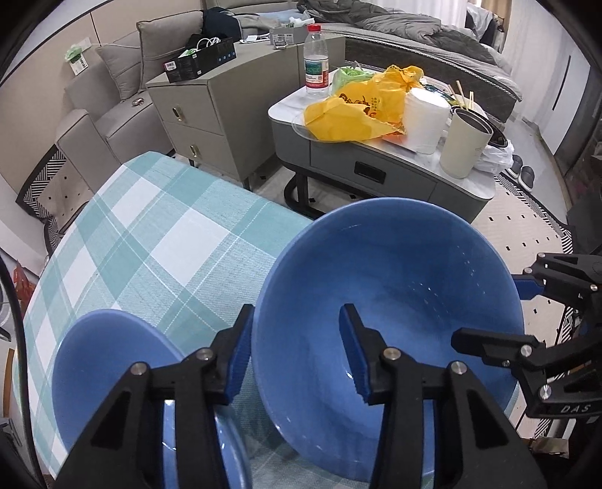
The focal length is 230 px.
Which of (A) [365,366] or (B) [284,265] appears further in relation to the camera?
(B) [284,265]

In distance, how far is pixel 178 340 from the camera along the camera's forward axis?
0.607ft

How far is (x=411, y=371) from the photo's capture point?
6.6 cm

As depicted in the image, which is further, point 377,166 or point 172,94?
point 172,94

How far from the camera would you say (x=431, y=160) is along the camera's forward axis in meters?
0.404

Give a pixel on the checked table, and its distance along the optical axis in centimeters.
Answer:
(158,241), 24.0 centimeters

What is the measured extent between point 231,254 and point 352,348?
16.7 centimetres

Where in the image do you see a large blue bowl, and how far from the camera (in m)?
(395,301), 0.171 m

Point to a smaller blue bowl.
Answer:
[113,376]

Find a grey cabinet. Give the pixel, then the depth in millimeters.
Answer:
[211, 105], 477 millimeters

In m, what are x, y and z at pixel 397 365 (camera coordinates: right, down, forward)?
(0.035, 0.041, 0.070)

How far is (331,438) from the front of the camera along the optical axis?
0.095 meters

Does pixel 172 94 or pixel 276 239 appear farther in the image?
pixel 172 94

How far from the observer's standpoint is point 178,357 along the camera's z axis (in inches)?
3.56

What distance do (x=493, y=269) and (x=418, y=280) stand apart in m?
0.062

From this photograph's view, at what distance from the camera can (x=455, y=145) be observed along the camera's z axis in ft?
1.066

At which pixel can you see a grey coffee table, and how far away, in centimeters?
(376, 166), 46.5 centimeters

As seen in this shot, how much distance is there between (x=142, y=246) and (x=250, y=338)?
0.223 metres

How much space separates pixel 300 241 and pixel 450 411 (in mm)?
110

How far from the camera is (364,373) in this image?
72 mm

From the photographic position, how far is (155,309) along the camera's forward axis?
0.200m

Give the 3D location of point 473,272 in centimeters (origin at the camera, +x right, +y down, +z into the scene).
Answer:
(12.5, 1.6, 13.0)
